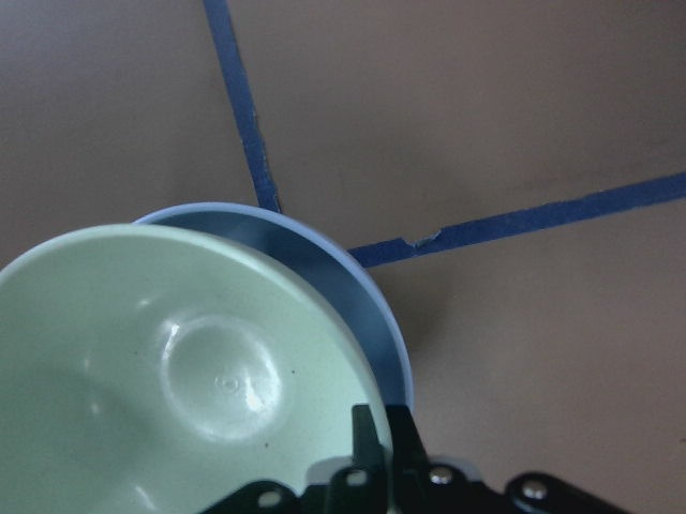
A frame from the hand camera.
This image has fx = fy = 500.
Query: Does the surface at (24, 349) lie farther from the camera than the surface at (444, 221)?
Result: No.
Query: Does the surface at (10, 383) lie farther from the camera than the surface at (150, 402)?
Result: No.
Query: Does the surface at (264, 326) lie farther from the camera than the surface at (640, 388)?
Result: No.
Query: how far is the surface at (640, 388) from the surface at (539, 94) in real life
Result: 5.2 inches.
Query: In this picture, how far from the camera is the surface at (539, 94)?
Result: 7.7 inches.
